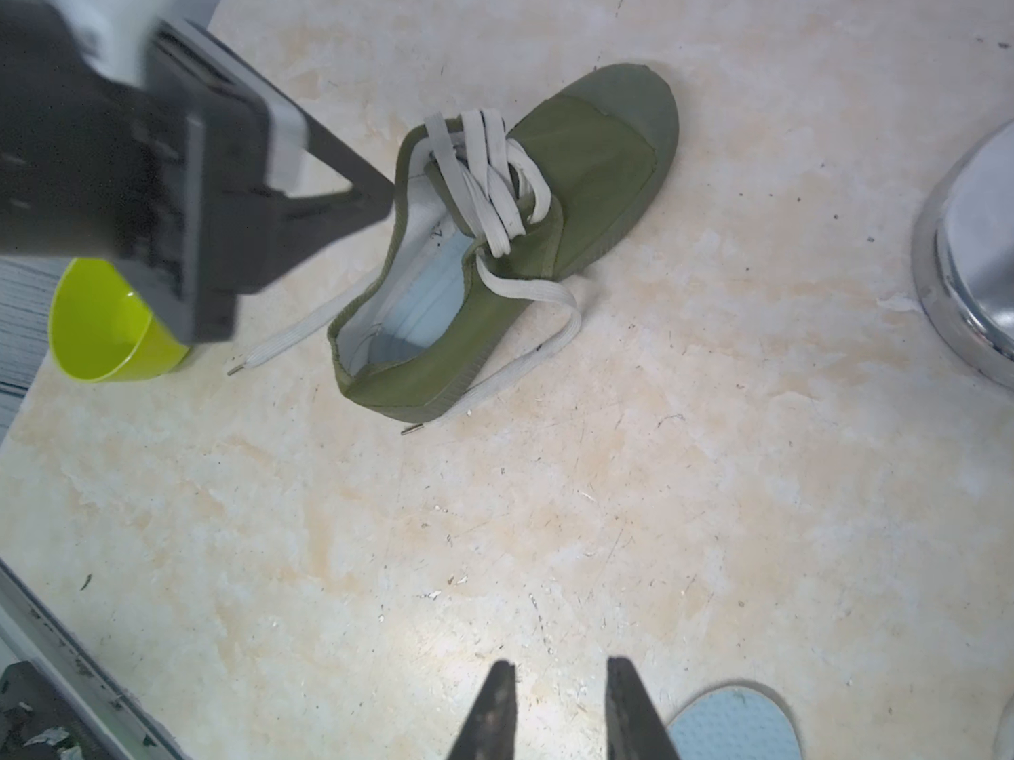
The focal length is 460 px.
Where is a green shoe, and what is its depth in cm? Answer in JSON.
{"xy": [509, 217], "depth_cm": 24.5}
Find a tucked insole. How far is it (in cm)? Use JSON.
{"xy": [418, 319], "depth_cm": 31.4}
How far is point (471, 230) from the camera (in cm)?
25.0
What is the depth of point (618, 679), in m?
0.084
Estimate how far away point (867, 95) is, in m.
0.273
